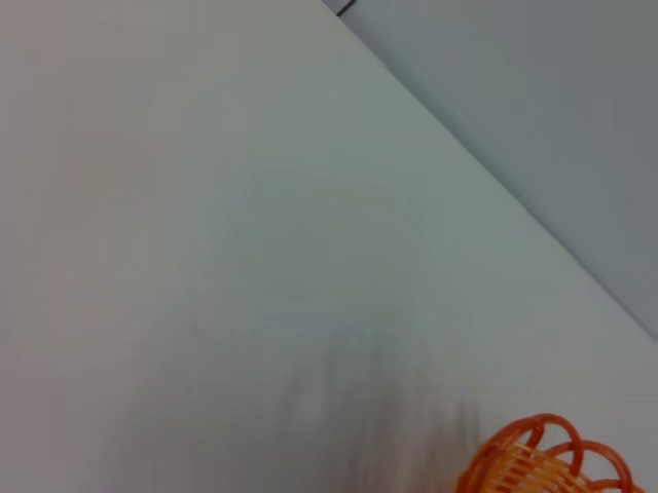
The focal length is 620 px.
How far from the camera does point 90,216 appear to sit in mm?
182

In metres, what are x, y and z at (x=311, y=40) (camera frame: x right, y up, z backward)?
(-0.006, 0.104, -0.314)

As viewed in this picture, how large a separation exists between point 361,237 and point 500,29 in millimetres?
158

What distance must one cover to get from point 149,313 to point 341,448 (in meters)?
0.080

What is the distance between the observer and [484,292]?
326 millimetres

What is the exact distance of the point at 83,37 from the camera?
0.210 m

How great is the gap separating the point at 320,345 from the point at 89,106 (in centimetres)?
11.1

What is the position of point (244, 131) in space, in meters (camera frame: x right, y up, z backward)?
(-0.031, 0.046, -0.247)

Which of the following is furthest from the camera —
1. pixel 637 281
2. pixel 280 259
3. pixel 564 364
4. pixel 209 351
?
pixel 637 281

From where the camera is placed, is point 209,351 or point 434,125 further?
point 434,125

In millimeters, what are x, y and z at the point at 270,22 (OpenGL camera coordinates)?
(-24, 107, -296)

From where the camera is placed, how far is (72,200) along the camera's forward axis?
0.180m

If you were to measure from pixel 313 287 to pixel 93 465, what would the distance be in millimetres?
105

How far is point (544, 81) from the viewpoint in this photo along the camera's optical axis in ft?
1.171

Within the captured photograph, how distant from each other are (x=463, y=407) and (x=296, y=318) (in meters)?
0.094

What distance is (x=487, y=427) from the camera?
275 mm

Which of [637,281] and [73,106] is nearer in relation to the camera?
[73,106]

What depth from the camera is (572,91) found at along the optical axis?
35.7 centimetres

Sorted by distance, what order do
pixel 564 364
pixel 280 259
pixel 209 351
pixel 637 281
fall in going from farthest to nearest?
pixel 637 281 > pixel 564 364 > pixel 280 259 > pixel 209 351

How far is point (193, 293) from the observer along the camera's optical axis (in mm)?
195

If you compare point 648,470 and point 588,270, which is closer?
point 648,470

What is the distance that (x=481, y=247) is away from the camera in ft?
1.138

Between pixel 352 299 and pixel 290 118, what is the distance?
8.5 cm
